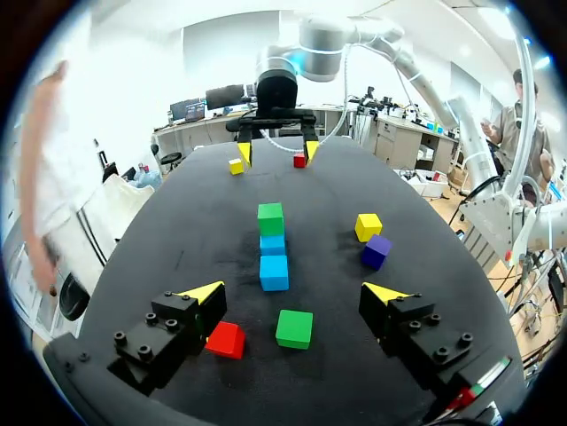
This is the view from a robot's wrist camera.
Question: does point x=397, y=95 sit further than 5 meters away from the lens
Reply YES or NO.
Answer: NO.

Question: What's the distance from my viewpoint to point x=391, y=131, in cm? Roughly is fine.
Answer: 165 centimeters.

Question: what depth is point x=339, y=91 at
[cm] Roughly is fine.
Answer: 243 centimeters.

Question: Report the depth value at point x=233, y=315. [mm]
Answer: 181 millimeters.

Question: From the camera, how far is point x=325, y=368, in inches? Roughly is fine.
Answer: 5 inches.

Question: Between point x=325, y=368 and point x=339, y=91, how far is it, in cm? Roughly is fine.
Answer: 323 centimeters.

